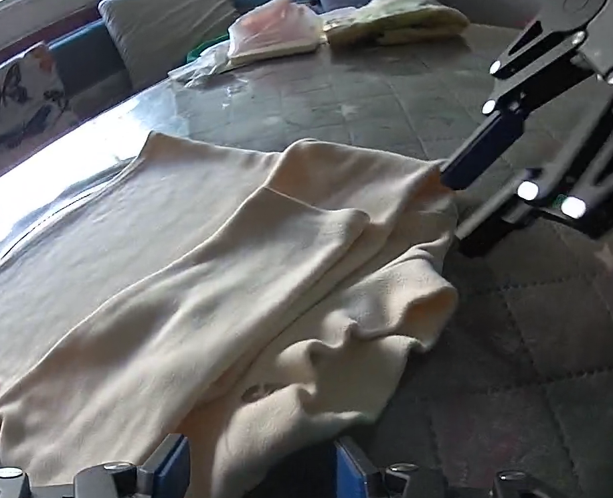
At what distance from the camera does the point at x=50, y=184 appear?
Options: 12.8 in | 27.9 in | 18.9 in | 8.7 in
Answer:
18.9 in
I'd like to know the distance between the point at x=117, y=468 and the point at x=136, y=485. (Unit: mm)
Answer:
6 mm
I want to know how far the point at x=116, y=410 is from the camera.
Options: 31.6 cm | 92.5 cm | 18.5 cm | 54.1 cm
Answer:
18.5 cm
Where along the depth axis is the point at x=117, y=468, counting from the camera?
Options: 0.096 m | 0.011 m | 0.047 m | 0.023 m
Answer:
0.096 m
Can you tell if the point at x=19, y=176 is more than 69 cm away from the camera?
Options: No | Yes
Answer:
No
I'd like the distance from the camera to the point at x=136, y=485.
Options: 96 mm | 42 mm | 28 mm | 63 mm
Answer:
96 mm
